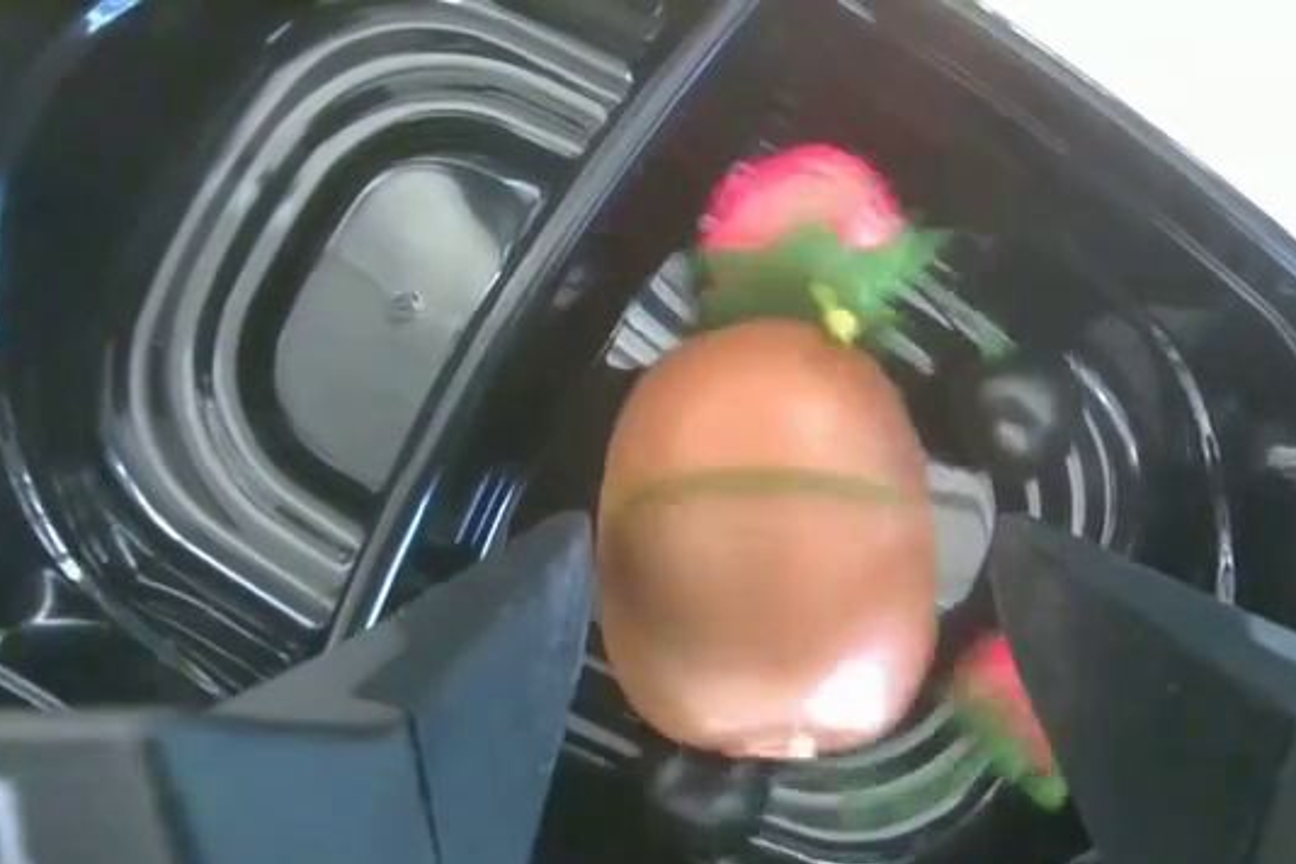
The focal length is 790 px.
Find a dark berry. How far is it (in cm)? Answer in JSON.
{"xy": [1010, 416], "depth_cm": 15.0}
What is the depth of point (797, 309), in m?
0.130
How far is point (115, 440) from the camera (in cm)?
13.9
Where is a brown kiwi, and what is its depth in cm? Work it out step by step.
Location: (770, 535)
Endpoints: (765, 319), (765, 756)
Apparent span = 756 − 319 = 437 px
Physical span ≈ 6.6 cm
Depth = focal length × physical span ÷ apparent span = 790 × 6.6 ÷ 437 = 11.9 cm
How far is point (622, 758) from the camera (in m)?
0.150
